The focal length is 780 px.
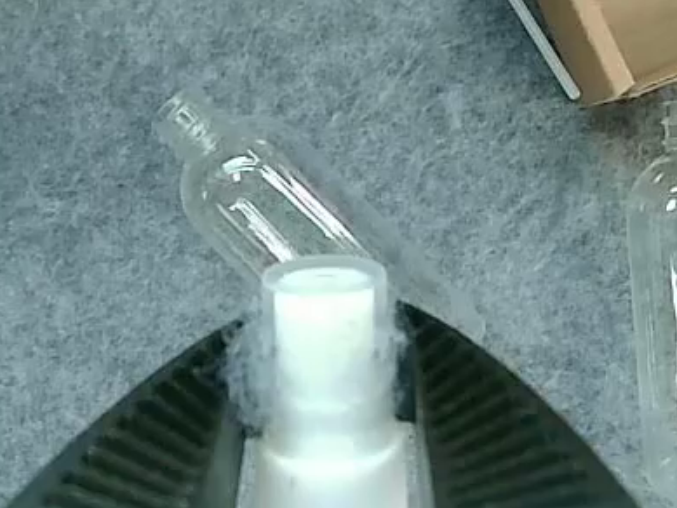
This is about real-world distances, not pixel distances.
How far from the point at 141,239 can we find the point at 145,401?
0.16 meters

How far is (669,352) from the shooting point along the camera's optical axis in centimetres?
24.9

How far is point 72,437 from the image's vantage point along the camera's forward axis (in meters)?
0.27

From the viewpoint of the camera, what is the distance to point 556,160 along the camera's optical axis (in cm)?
24.3

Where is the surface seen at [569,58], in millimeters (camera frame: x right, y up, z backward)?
(67, 56, -225)

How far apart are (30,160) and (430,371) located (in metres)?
0.18

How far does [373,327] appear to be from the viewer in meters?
0.12

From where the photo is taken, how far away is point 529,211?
24.6 cm

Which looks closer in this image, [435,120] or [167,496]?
[167,496]

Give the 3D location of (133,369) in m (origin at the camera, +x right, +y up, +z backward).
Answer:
(-0.069, -0.039, -0.267)

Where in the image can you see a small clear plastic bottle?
(260, 207)

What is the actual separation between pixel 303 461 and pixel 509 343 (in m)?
0.15

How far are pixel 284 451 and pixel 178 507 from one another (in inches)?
1.22

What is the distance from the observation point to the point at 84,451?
0.10 m

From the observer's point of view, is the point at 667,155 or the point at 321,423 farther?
the point at 667,155

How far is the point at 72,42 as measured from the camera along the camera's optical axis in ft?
0.81

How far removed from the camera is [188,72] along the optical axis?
0.24 meters

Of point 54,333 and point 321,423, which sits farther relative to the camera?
point 54,333
